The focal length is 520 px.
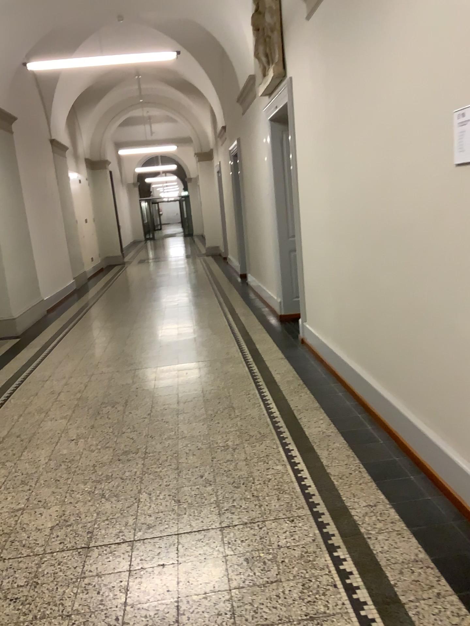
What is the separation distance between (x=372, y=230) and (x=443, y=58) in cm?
120

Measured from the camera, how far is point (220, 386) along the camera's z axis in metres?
4.14

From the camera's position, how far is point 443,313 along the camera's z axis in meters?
2.45

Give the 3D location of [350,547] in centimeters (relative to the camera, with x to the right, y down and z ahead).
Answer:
(48, 99, 214)

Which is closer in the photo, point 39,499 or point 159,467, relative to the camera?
point 39,499

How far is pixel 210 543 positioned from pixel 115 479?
0.83m

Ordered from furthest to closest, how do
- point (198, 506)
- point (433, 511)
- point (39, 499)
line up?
1. point (39, 499)
2. point (198, 506)
3. point (433, 511)

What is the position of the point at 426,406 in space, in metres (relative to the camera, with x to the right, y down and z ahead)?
(1.01, 0.52, 2.73)

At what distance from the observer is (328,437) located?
3150mm

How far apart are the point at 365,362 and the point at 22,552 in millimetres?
2382

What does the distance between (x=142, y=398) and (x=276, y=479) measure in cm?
161

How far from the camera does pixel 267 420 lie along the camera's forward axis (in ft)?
11.4

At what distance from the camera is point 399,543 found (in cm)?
215

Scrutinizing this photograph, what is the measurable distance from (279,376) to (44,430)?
1.81 m

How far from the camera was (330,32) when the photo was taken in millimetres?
3623

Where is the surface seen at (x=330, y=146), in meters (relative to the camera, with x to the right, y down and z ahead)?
(0.72, -1.20, 3.91)

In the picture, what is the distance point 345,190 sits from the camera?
12.1 ft

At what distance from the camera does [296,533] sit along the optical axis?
227 centimetres

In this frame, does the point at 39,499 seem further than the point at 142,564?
Yes

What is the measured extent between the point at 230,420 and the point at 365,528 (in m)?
1.40

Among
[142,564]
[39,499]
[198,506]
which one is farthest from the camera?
[39,499]

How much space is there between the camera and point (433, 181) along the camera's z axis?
2.38m
